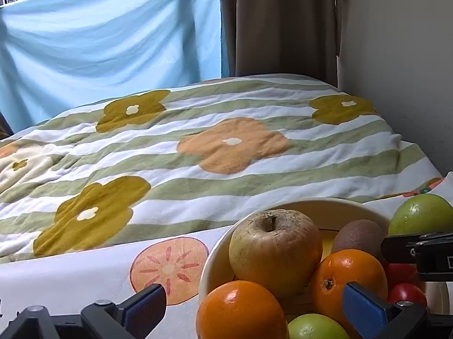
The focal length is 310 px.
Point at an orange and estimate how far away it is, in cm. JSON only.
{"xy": [243, 326], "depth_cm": 15.1}
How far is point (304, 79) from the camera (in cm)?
119.3
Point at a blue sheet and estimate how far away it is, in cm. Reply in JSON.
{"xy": [92, 52], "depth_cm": 116.4}
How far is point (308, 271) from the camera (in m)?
0.224
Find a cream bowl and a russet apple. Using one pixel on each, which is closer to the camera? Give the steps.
Cream bowl: pixel (218, 257), depth ≈ 25.3 cm
Russet apple: pixel (276, 251), depth ≈ 21.8 cm
Comparison: 21.8 < 25.3
Closer: russet apple
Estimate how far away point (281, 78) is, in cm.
117.9
